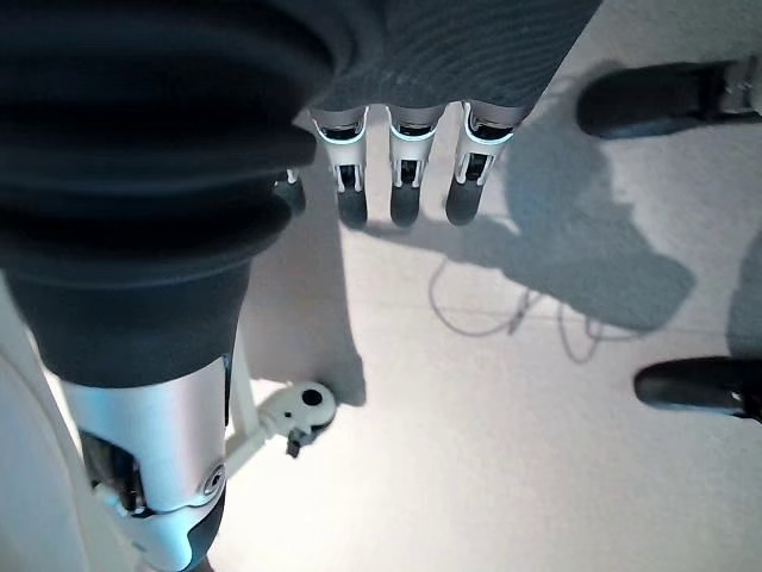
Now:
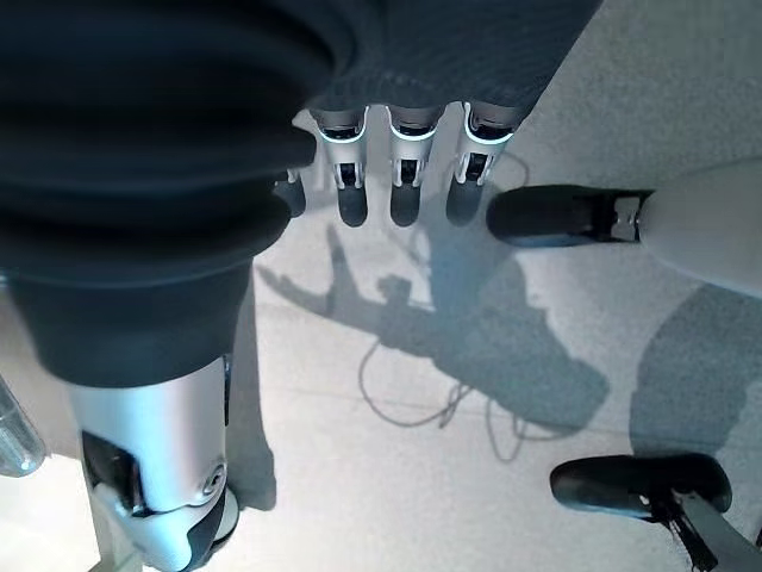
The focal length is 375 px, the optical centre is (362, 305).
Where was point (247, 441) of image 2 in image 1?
[337, 349]
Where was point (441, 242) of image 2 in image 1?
[522, 145]
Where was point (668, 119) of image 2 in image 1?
out of view
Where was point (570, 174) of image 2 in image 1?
[675, 50]
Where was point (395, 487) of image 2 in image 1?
[474, 388]
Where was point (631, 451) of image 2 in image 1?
[728, 351]
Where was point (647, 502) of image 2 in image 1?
[738, 397]
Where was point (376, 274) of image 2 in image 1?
hidden
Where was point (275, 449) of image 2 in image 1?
[363, 355]
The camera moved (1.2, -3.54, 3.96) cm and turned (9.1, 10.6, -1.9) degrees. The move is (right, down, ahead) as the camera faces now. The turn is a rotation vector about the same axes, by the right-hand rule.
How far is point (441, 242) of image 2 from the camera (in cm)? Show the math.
In image 1: (522, 145)
Lens distortion: small
Corrected for the turn = (522, 145) rotated by (-9.1, -10.6, 1.9) degrees = (443, 222)
Shift in y = 222 - 242 = -20 px
Pixels from centre = 222 - 305 = -83 px
Depth = (focal length * move down - pixels from centre * move ahead) / shift = (375 * (-3.54) - (-83) * 3.96) / (-20) = (-1327.5 - (-328.68)) / (-20) = -998.82 / (-20) = 49.9 cm
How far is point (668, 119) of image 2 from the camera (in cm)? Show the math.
In image 1: out of view, so can't triangulate
Estimated depth ≈ 41.4 cm
